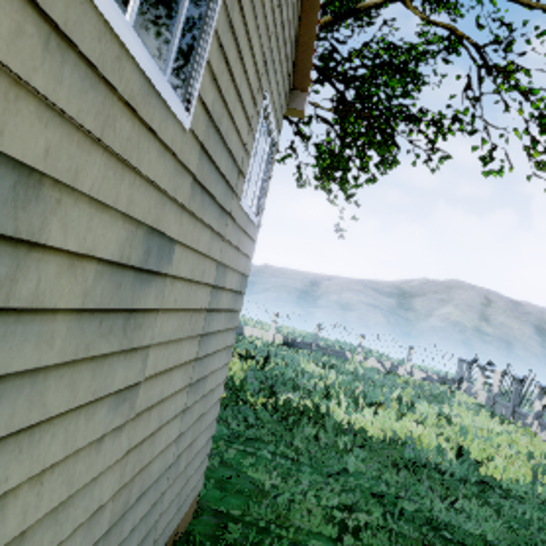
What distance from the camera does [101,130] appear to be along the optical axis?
269cm

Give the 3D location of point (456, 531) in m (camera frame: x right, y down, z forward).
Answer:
(3.07, 4.26, 12.02)

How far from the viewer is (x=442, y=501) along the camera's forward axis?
13.9 meters

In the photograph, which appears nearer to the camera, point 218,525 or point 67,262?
point 67,262

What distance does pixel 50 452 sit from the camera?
3101 mm

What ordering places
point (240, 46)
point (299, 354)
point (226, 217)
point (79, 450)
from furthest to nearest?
1. point (299, 354)
2. point (226, 217)
3. point (240, 46)
4. point (79, 450)

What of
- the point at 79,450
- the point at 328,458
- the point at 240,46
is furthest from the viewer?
the point at 328,458

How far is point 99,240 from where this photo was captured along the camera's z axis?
3.02 m

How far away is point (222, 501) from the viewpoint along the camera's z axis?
10398mm

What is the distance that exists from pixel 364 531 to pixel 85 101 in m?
9.29

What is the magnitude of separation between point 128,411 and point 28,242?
2.29 metres

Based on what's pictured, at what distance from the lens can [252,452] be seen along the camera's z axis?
45.8ft

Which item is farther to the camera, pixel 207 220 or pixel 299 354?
pixel 299 354

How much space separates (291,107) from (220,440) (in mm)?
7656

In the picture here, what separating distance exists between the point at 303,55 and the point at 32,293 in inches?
305

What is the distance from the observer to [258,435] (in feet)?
50.9

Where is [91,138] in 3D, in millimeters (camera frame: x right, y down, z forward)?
(-801, -594, 2640)

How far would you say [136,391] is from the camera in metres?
4.50

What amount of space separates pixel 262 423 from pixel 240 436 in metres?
1.92

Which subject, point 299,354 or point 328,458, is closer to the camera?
point 328,458

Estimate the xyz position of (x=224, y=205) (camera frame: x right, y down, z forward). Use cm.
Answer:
(-49, -70, 618)

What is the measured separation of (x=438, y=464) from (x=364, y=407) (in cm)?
600

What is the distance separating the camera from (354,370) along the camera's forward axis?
36135mm
